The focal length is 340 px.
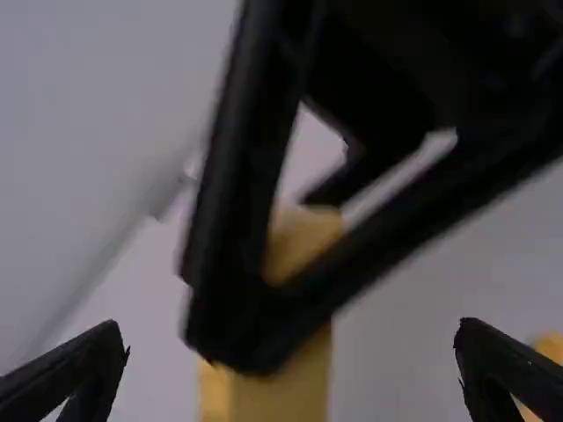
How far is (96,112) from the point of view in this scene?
36.8cm

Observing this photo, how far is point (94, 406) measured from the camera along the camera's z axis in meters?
0.081

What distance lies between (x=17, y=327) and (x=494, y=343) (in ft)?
1.519

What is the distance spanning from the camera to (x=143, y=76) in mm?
393

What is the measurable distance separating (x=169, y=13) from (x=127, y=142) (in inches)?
6.19

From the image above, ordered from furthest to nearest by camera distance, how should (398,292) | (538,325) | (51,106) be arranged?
(51,106) → (398,292) → (538,325)

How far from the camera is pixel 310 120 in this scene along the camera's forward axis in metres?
0.390

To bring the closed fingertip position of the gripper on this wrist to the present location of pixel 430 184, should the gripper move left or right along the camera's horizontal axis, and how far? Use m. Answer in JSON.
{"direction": "right", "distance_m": 0.023}

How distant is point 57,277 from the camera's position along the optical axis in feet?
1.273

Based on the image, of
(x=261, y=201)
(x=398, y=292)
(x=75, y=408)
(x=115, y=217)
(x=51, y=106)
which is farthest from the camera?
(x=115, y=217)

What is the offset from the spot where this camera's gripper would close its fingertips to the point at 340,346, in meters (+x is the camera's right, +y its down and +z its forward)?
(0.038, 0.064, 0.159)

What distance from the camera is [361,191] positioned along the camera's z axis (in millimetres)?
101

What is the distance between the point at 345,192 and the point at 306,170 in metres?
0.259

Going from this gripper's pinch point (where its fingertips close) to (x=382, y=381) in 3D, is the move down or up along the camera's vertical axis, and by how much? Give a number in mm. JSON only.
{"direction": "down", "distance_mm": 79}

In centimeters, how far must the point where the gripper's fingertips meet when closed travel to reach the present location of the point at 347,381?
17.2

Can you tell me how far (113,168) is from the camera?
399mm

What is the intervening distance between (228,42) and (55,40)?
0.205 metres

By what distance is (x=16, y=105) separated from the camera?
12.46 inches

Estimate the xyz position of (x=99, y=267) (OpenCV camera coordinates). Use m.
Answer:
(-0.234, 0.066, 0.421)

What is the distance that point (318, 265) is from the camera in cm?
5.8

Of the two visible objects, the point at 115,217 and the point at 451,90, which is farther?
the point at 115,217

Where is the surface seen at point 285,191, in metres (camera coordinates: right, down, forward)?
(-0.004, -0.024, 0.353)

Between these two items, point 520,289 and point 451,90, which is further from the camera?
point 520,289

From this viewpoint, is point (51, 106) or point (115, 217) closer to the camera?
point (51, 106)

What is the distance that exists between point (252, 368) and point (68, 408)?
0.056 m

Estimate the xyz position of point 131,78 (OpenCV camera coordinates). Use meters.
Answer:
(-0.178, -0.153, 0.384)
